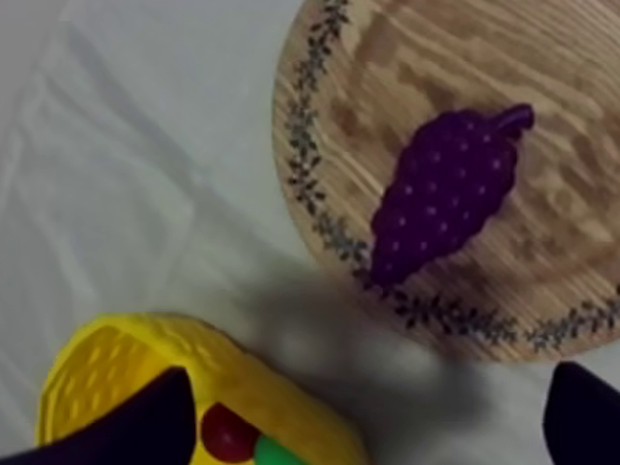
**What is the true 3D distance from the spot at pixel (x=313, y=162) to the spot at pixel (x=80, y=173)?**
22.5 centimetres

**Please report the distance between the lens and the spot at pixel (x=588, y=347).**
32.3 centimetres

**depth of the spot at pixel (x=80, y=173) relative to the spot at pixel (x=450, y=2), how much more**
11.6 centimetres

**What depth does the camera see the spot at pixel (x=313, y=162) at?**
37.8 centimetres

